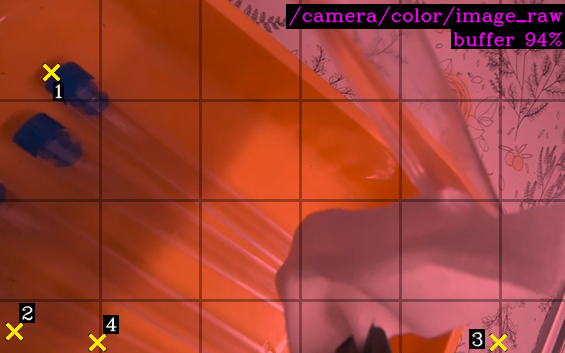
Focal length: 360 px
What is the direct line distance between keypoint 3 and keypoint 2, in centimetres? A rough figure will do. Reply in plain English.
26 cm or so.
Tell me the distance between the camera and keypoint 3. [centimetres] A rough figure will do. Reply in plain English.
Its depth is about 23 cm.
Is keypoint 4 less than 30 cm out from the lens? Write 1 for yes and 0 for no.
1
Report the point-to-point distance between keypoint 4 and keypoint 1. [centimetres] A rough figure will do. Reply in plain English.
11 cm
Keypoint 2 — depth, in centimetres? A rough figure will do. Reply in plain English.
Keypoint 2 sits about 18 cm away.
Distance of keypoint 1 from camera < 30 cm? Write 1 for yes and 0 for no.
1
